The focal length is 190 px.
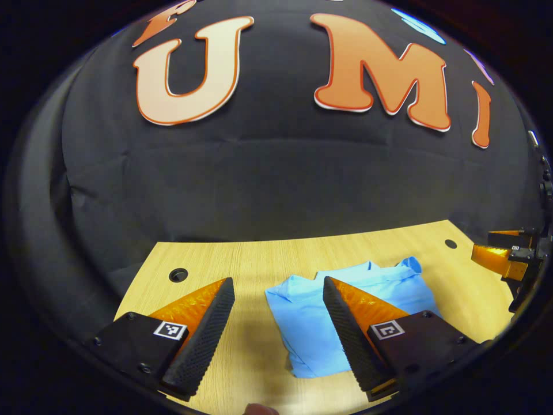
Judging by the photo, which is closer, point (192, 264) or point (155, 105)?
point (155, 105)

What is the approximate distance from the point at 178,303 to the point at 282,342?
10.78 inches

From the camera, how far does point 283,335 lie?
265mm

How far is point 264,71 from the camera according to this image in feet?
0.77

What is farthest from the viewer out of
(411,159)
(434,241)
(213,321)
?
(434,241)

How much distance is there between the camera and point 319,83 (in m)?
0.25

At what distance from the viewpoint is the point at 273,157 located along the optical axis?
35.5 centimetres

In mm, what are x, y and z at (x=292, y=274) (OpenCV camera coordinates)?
(40, 185, 420)

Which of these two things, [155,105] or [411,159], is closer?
[155,105]

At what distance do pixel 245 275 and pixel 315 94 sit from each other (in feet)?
1.54

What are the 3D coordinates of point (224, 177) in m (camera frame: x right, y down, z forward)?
(-0.111, -0.074, 0.381)

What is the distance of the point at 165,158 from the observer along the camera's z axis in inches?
13.09

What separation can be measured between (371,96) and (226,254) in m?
0.56

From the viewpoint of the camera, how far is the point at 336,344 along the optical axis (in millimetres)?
228

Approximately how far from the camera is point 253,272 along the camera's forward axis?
432mm

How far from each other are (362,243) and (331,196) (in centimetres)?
20.9

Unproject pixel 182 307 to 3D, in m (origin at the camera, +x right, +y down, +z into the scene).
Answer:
(-0.061, 0.073, 0.091)

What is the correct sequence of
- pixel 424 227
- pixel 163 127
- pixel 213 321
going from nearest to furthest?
pixel 213 321, pixel 163 127, pixel 424 227

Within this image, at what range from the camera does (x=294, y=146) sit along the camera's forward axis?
342 mm

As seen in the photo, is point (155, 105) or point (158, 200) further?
point (158, 200)

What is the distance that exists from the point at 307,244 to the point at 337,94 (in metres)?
0.44

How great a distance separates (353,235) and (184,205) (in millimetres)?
500

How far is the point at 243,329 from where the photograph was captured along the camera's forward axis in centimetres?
28.2
